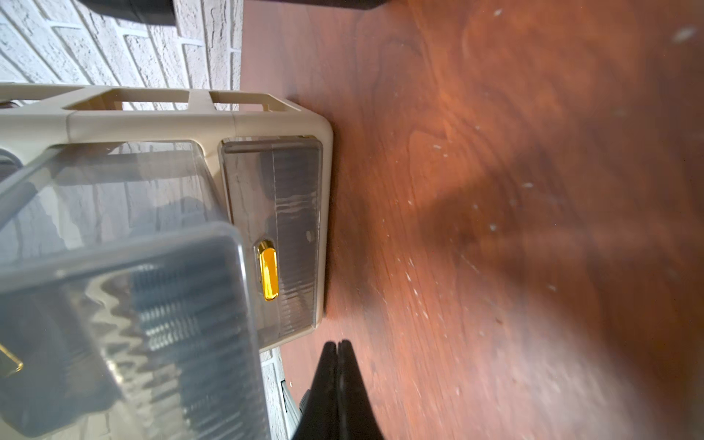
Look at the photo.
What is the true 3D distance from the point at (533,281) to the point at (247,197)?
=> Straight line: 13.4 centimeters.
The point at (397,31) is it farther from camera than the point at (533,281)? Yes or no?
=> yes
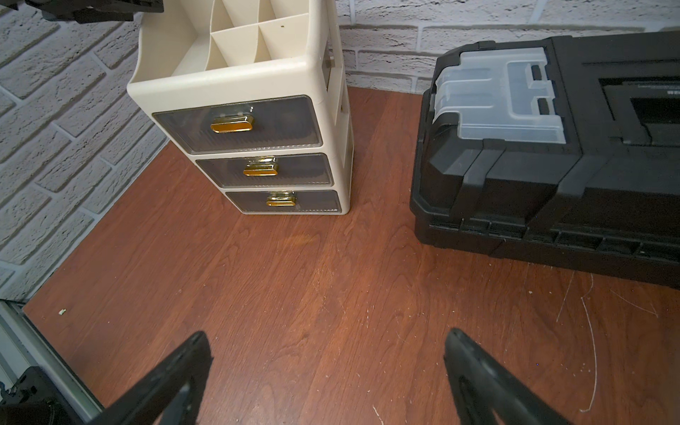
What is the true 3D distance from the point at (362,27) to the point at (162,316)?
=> Straight line: 59.7 centimeters.
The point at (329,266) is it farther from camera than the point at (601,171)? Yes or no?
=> yes
